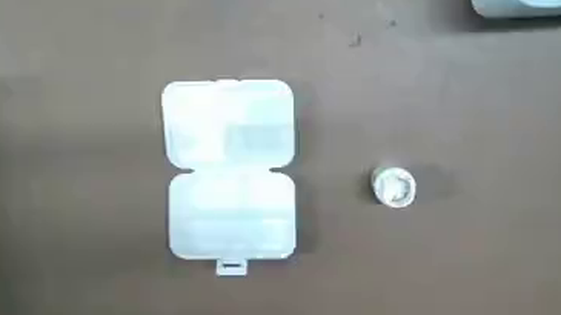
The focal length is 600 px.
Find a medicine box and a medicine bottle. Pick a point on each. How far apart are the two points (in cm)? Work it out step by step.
Medicine box: at (229, 172), depth: about 51.5 cm
Medicine bottle: at (394, 188), depth: about 48.6 cm
Offset across the image: about 13.8 cm
Depth offset = 51.5 - 48.6 = 2.9 cm
Total distance = sqrt(offset across the image^2 + depth offset^2) = sqrt(13.8^2 + 2.9^2) = 14.1 cm
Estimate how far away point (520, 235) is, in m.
0.533
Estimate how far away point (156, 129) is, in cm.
52.4
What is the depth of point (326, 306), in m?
0.550
